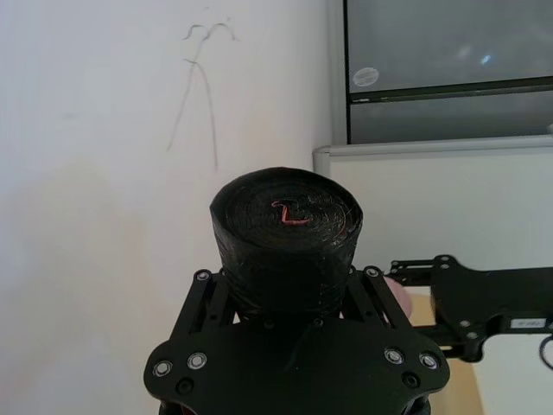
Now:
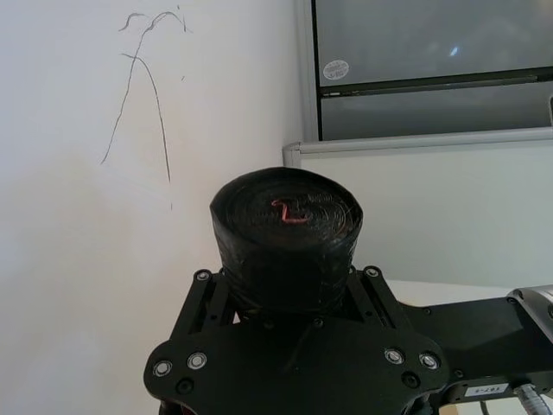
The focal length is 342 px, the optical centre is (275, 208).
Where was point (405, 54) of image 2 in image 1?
[435, 62]
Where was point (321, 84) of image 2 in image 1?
[351, 90]
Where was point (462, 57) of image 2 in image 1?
[492, 64]
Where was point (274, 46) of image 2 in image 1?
[307, 53]
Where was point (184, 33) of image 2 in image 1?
[232, 41]
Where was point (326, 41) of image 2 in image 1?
[356, 48]
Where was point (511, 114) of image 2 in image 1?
[545, 122]
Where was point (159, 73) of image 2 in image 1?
[212, 77]
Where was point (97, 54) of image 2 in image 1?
[167, 59]
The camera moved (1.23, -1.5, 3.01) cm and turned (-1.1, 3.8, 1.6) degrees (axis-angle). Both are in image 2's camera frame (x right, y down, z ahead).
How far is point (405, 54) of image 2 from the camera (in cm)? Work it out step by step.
Match in image 1: (435, 62)
Lens distortion: small
Without the rotation = (435, 62) rotated by (1.1, -3.8, -1.6) degrees = (405, 54)
Disparity in x = 405 - 405 = 0 px, too small to triangulate
Depth by eye ≈ 109.8 cm
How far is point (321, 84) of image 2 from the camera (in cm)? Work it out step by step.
Match in image 1: (351, 90)
Lens distortion: small
Without the rotation = (351, 90) rotated by (1.1, -3.8, -1.6) degrees = (325, 82)
Disparity in x = 325 - 321 = 4 px, too small to triangulate
Depth by eye ≈ 116.7 cm
